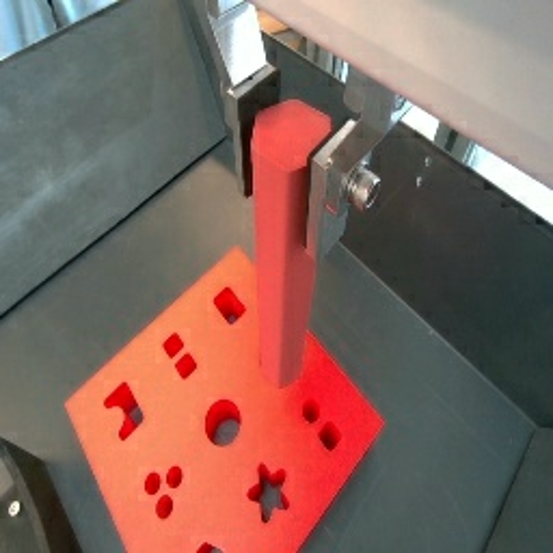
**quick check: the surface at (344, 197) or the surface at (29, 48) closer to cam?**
surface at (344, 197)

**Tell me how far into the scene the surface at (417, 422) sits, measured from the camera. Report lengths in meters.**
0.376

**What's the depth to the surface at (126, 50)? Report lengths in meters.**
0.477

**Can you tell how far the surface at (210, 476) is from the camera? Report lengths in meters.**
0.309

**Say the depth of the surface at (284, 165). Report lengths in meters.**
0.116

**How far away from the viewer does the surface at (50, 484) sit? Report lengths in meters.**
0.346

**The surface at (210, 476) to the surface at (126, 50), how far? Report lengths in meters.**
0.442

